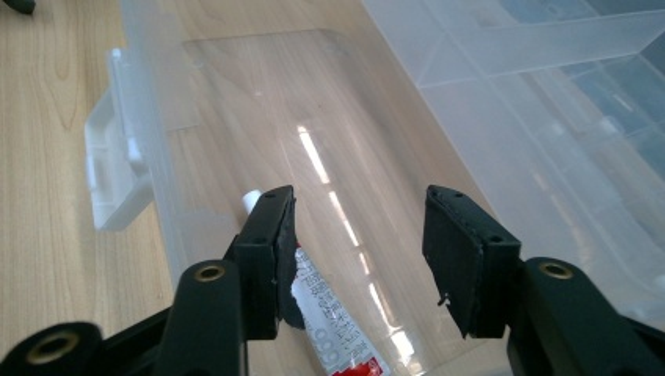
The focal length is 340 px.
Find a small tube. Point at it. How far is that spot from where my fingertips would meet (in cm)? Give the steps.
Where the fingertips would meet: at (358, 208), depth ≈ 11.2 cm
Small tube: at (333, 321), depth ≈ 19.3 cm
Ahead = object depth - fingertip depth = 19.3 - 11.2 = 8.1 cm
Right of the fingertips ≈ -0.8 cm
Down from the fingertips ≈ 6.9 cm
Distance = √(ahead² + right² + down²) = √(8.1² + (-0.8)² + 6.9²) = 10.7 cm
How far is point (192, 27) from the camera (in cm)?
30.5
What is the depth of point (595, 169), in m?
0.303
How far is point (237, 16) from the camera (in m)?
0.322
